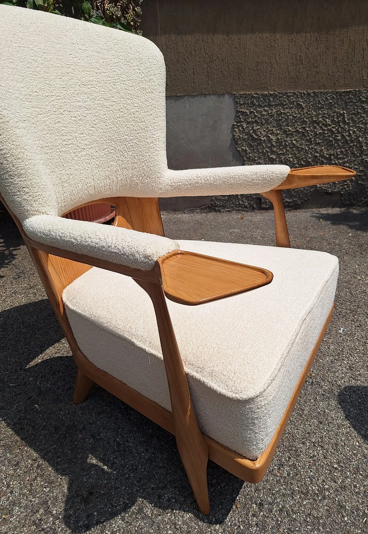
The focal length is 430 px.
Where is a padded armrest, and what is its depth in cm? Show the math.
Position in the image: (100, 241)
Edges: (23, 226), (176, 249)
Apparent span = sqrt((176 - 23)**2 + (249 - 226)**2) = 155 px
Actual span ~ 32.4 cm
Depth = focal length * actual span / apparent span = 430 * 32.4 / 155 = 89.9 cm
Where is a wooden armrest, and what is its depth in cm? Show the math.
Position in the image: (206, 277)
Edges: (162, 276), (270, 279)
Apparent span = sqrt((270 - 162)**2 + (279 - 276)**2) = 108 px
Actual span ~ 19.5 cm
Depth = focal length * actual span / apparent span = 430 * 19.5 / 108 = 77.6 cm
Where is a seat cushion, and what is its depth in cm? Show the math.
Position in the image: (214, 339)
Edges: (75, 337), (314, 339)
Apparent span = sqrt((314 - 75)**2 + (339 - 337)**2) = 239 px
Actual span ~ 59.3 cm
Depth = focal length * actual span / apparent span = 430 * 59.3 / 239 = 106.7 cm
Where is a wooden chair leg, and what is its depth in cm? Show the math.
Position in the image: (180, 402)
Edges: (153, 283), (206, 512)
Apparent span = sqrt((206 - 153)**2 + (512 - 283)**2) = 235 px
Actual span ~ 54.5 cm
Depth = focal length * actual span / apparent span = 430 * 54.5 / 235 = 99.7 cm
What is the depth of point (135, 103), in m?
1.42
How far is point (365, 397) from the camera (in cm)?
145.3
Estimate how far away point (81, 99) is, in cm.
126.0
